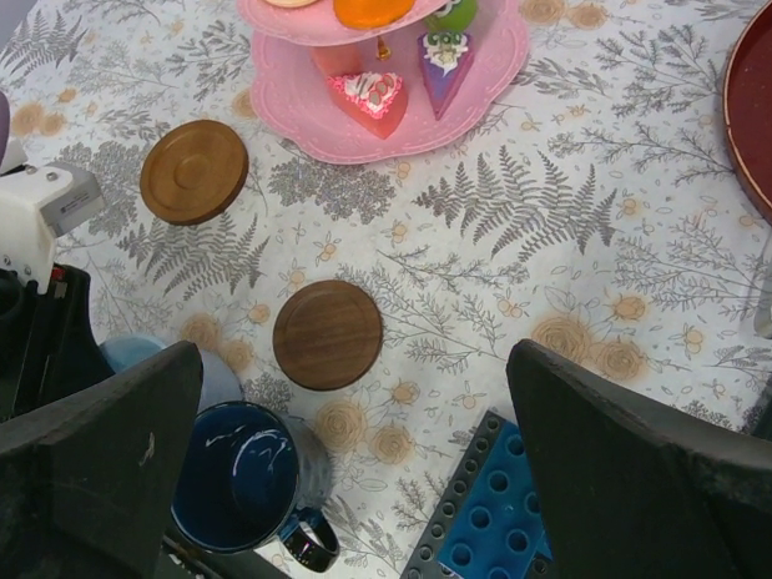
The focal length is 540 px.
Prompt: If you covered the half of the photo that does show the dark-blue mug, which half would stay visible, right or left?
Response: right

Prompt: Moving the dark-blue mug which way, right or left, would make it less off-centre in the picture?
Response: right

